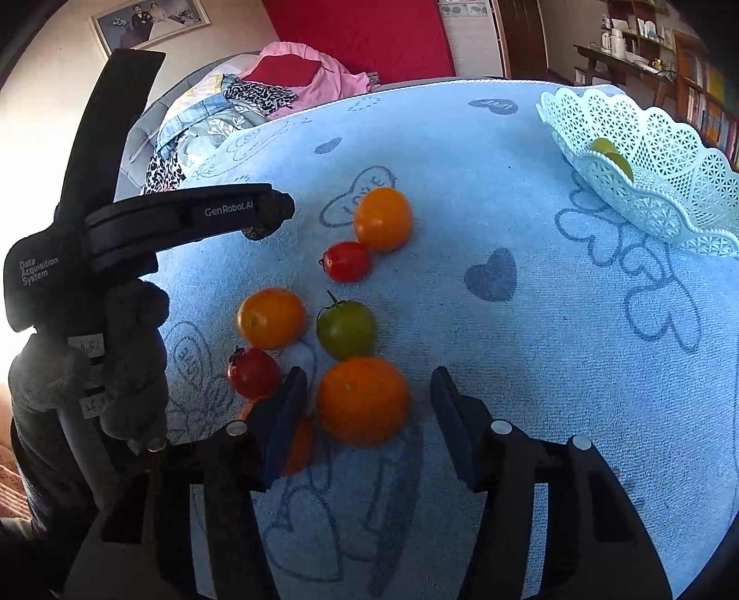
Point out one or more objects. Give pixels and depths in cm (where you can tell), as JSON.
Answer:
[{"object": "smaller orange fruit", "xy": [270, 317], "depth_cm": 13.5}, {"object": "large orange round fruit", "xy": [362, 401], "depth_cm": 10.2}, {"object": "red cherry tomato", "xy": [253, 372], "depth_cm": 13.2}, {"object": "yellow-green fruit", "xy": [613, 157]}, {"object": "stem", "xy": [333, 297]}]

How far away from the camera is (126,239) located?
0.064m

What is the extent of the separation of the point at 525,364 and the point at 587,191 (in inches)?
5.96

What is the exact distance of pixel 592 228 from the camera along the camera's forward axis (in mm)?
138

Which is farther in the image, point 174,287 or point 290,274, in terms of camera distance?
point 174,287

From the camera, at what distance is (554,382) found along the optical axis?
4.17 inches

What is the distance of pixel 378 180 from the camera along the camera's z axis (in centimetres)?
22.8

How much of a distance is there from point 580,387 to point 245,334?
168 mm

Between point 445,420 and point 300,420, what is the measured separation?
0.203ft

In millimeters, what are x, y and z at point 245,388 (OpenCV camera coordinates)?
(-61, 44, 131)

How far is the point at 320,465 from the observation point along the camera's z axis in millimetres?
119

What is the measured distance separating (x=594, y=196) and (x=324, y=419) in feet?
0.755

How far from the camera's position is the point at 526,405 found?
4.18 inches

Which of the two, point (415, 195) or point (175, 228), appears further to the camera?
point (415, 195)

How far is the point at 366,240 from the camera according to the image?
0.546 feet

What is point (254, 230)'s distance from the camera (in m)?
0.184

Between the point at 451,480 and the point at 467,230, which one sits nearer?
the point at 451,480

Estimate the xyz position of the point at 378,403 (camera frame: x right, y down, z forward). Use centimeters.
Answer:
(0.5, 3.8, 10.2)
